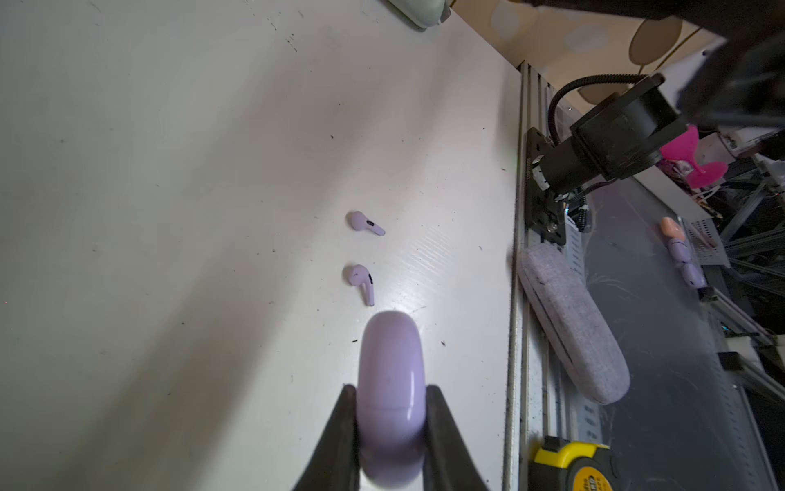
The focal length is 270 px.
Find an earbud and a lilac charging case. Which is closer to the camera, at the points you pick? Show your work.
Earbud: at (358, 277), depth ≈ 21.6 cm
Lilac charging case: at (391, 384), depth ≈ 7.6 cm
Depths: 7.6 < 21.6
Answer: lilac charging case
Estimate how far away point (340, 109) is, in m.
0.28
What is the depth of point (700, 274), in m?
0.57
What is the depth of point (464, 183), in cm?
33.6
